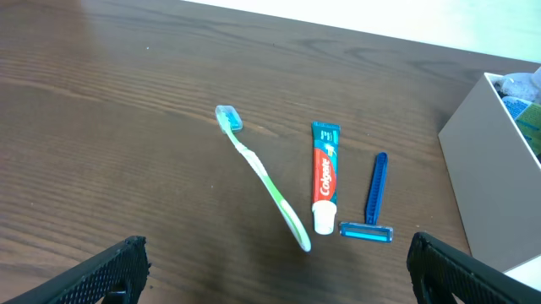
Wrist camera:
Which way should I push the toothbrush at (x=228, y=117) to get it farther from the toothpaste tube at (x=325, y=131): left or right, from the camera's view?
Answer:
Left.
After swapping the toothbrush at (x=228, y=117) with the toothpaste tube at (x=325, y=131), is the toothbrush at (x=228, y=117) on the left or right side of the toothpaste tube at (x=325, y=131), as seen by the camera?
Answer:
Right.
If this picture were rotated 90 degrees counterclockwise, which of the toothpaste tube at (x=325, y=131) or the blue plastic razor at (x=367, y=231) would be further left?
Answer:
The toothpaste tube.
